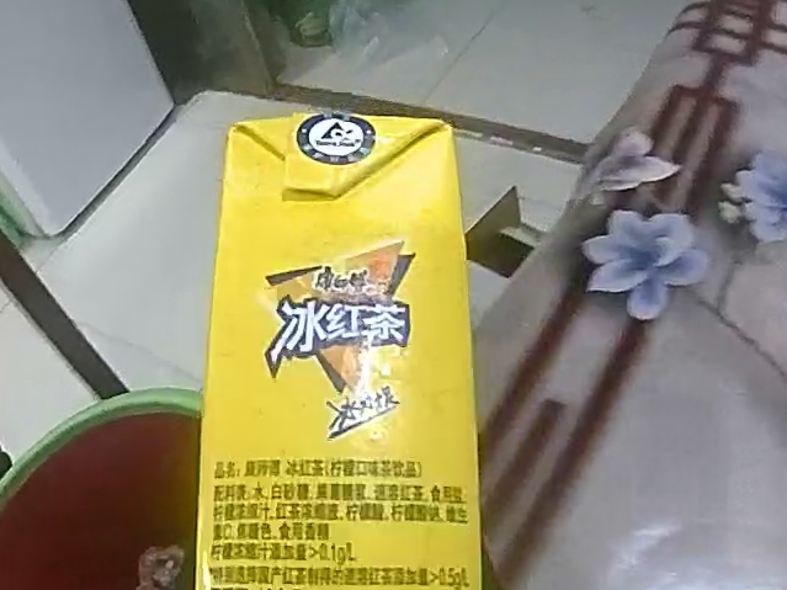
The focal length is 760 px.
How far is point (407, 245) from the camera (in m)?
0.107
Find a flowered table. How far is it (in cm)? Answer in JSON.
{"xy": [764, 493], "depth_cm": 26.0}
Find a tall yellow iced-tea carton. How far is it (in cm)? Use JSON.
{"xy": [339, 517], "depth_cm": 9.2}
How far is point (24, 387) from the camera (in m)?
1.438
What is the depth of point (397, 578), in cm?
9.0
